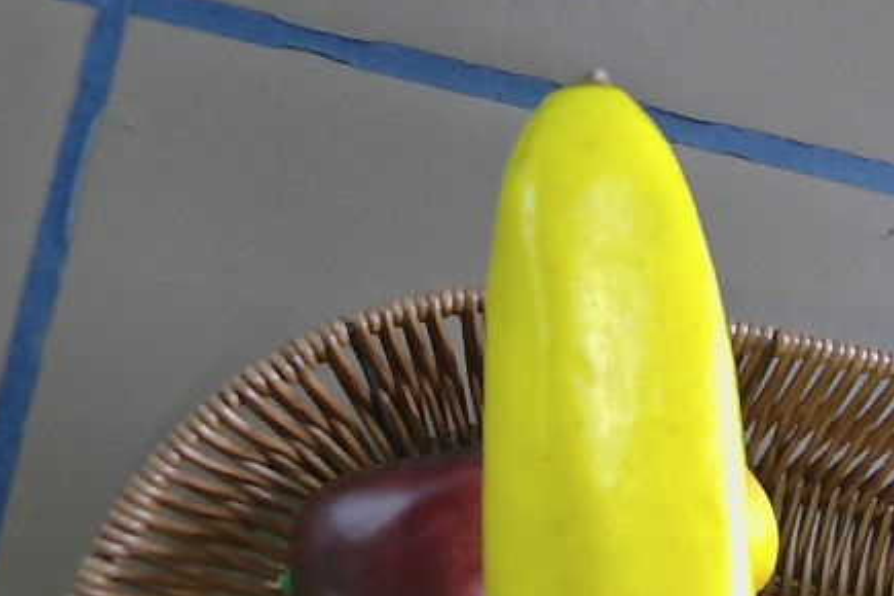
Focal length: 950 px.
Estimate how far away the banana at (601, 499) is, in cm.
12.0
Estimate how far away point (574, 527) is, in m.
0.115
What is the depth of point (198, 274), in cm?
27.7
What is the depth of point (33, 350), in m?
0.271
